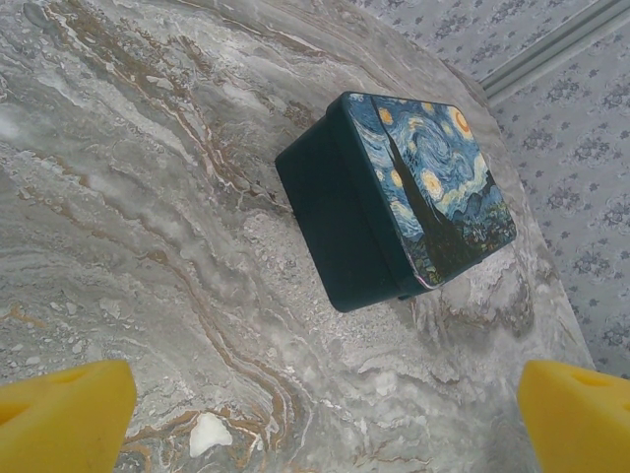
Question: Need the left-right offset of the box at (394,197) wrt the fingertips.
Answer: 0.040 m right

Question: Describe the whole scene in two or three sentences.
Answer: A dark green box with a swirling night-sky painting on its lid sits on a grey and brown marble-patterned surface. Two yellow gripper fingers show at the bottom corners. Floral-patterned wallpaper is visible at the upper right.

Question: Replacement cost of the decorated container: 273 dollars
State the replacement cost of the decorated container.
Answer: 273 dollars

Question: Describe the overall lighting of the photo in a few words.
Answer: Fairly soft and even

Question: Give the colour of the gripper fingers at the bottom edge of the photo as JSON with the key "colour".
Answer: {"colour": "yellow"}

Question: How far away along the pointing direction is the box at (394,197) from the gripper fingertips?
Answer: 0.144 m

